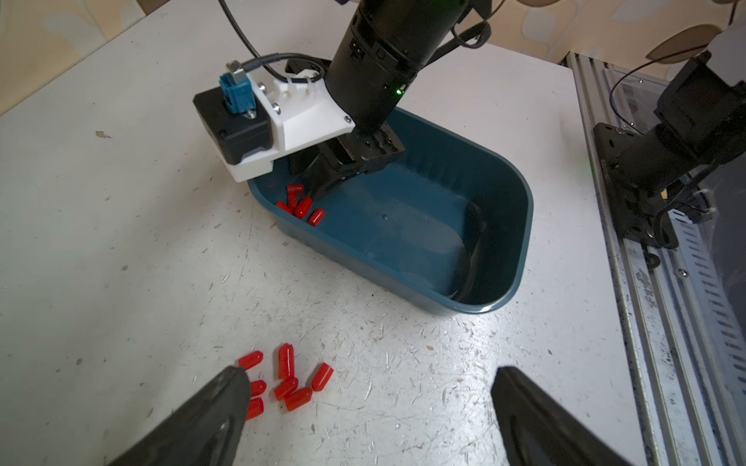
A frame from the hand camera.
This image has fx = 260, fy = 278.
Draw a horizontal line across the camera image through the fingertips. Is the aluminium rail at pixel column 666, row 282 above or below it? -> above
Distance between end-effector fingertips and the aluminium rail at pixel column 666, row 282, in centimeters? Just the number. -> 39.0
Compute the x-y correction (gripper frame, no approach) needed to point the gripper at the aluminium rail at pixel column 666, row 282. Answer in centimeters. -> right 33.5, down 9.5
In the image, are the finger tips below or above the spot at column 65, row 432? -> above
